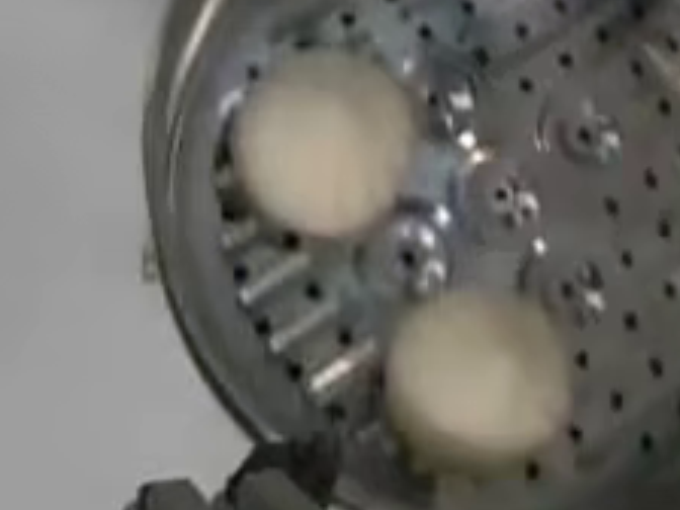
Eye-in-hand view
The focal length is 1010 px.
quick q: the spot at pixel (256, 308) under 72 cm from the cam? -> Yes
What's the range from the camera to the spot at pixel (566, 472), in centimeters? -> Roughly 41.9 cm
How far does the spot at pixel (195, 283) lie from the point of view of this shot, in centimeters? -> Roughly 38.2 cm
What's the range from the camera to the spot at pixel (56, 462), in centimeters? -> Roughly 54.2 cm
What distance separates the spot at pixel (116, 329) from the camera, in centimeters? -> Roughly 56.0 cm
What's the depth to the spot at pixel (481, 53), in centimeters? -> Roughly 45.6 cm
